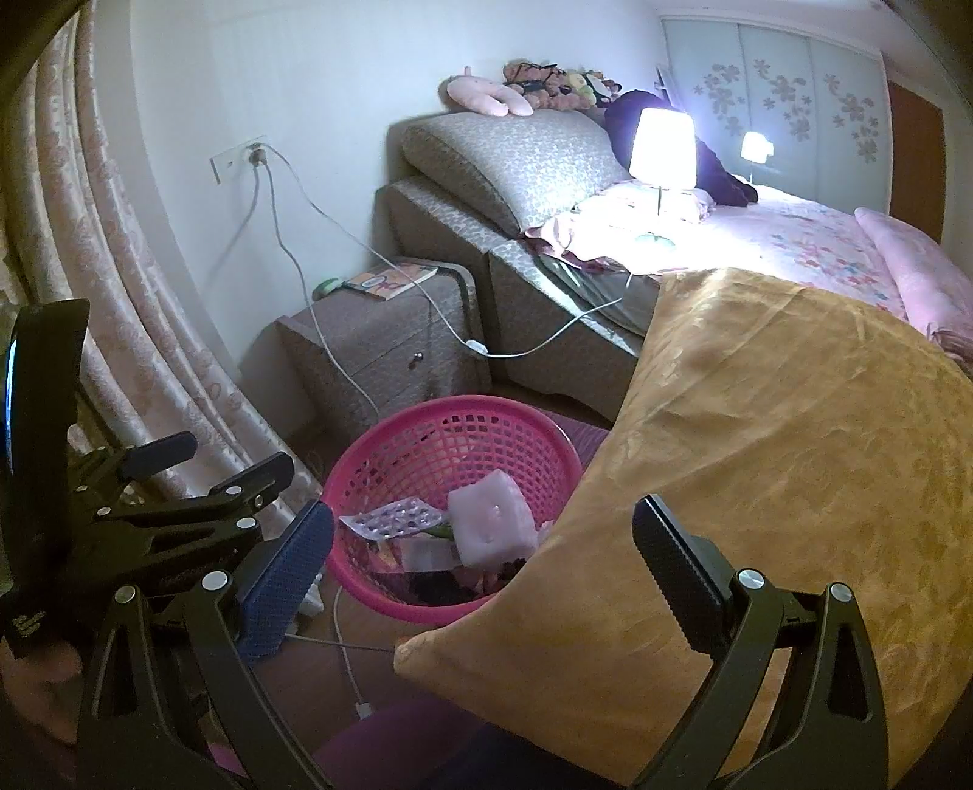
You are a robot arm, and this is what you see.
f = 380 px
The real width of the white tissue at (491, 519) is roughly 7.1 cm.
